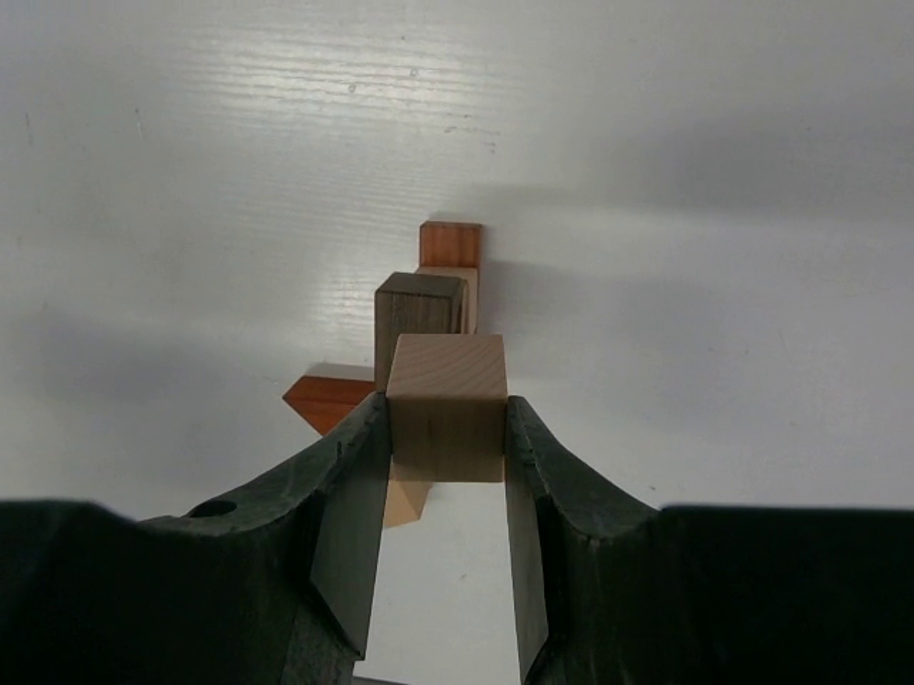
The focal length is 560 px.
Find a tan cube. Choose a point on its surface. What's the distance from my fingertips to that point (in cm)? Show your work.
Where the fingertips would meet: pixel (448, 409), depth ≈ 14.9 cm
Tan cube: pixel (449, 378), depth ≈ 14.2 cm
Forward = object depth − fingertip depth = 14.2 − 14.9 = -0.7 cm
Right of the fingertips ≈ 0.0 cm
Down from the fingertips ≈ -0.9 cm
Total distance = √(forward² + right² + down²) = √((-0.7)² + 0.0² + (-0.9)²) = 1.1 cm
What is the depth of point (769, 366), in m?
0.293
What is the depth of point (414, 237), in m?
0.292
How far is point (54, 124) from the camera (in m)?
0.293
